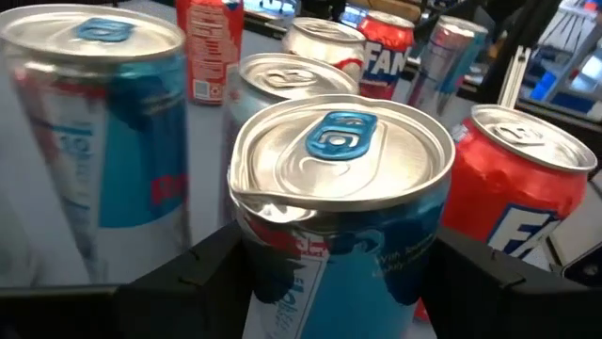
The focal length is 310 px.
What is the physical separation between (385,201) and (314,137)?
0.03 metres

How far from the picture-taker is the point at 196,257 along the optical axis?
7.1 cm

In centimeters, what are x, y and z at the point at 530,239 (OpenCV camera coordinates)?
(10.0, 3.0, 13.3)

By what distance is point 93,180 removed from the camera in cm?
10.8

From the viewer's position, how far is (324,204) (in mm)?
60

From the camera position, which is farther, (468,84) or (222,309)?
(468,84)

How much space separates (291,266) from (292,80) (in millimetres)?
88

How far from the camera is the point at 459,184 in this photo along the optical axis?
0.452ft

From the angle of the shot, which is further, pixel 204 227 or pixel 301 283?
pixel 204 227

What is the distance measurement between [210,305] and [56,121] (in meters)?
0.08

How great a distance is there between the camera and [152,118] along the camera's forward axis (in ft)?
0.34

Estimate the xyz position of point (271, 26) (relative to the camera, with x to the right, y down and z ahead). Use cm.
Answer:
(-6.2, -27.8, 58.0)

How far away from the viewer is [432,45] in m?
0.33

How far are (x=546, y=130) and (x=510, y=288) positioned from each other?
4.68 inches

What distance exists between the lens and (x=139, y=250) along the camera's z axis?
0.13 meters

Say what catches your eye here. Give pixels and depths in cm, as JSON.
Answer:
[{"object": "blue-and-silver can", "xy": [340, 188], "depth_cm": 6.4}]

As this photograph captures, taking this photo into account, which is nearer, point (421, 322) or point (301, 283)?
point (301, 283)

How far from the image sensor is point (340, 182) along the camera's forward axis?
6.5 cm
